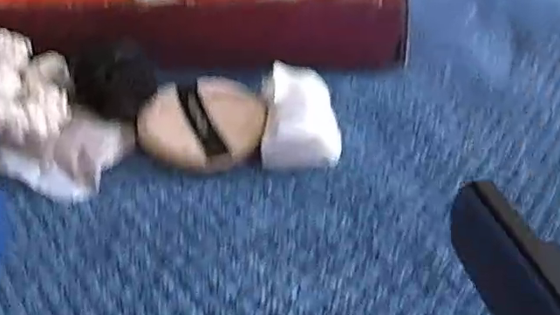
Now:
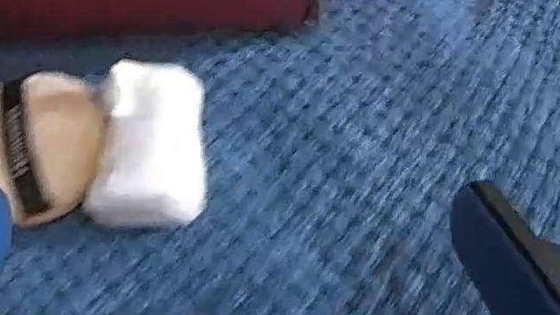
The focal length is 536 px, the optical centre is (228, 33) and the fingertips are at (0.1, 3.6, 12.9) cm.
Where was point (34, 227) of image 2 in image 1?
[212, 170]
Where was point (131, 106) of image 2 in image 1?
[285, 93]
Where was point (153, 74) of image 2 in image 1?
[296, 77]
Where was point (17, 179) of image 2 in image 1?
[200, 136]
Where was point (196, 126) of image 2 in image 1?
[331, 109]
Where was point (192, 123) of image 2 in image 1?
[327, 106]
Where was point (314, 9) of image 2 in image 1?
[402, 52]
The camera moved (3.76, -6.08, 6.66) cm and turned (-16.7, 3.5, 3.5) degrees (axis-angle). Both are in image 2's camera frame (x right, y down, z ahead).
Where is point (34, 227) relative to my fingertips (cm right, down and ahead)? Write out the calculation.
Same point in image 1: (212, 170)
Lens distortion: significant, but it mostly cancels in the depth
Without the rotation = (212, 170) rotated by (16.7, -3.5, -3.5) degrees = (183, 13)
Parallax in y = 13 - 227 = -214 px
Pixels from centre = 13 - 33 = -20 px
Depth = (focal length * move down - pixels from centre * move ahead) / parallax = (536 * (-6.08) - (-20) * 6.66) / (-214) = (-3258.88 - (-133.2)) / (-214) = -3125.68 / (-214) = 14.6 cm
Right of the camera ~ -5.8 cm
Down from the camera ~ 5.8 cm
Offset = (right, down, depth) - fingertips = (-5.8, 5.8, 14.6) - (0.1, 3.6, 12.9) = (-5.9, 2.2, 1.7) cm
Between the fingers? no
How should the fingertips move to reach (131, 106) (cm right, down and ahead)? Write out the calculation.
Same point in image 1: (285, 93)
Lens distortion: small
Without the rotation = (285, 93) rotated by (16.7, -3.5, -3.5) degrees = (251, -67)
Parallax in y = -67 - 106 = -173 px
Pixels from centre = -67 - 33 = -100 px
Depth = (focal length * move down - pixels from centre * move ahead) / parallax = (536 * (-6.08) - (-100) * 6.66) / (-173) = (-3258.88 - (-666)) / (-173) = -2592.88 / (-173) = 15.0 cm
Right of the camera = (x - centre x) * depth / focal length = (131 - 228) * 15.0 / 536 = -2.7 cm
Down from the camera = (y - centre y) * depth / focal length = (106 - 33) * 15.0 / 536 = 2.0 cm
Offset = (right, down, depth) - fingertips = (-2.7, 2.0, 15.0) - (0.1, 3.6, 12.9) = (-2.8, -1.6, 2.1) cm
Between the fingers? no
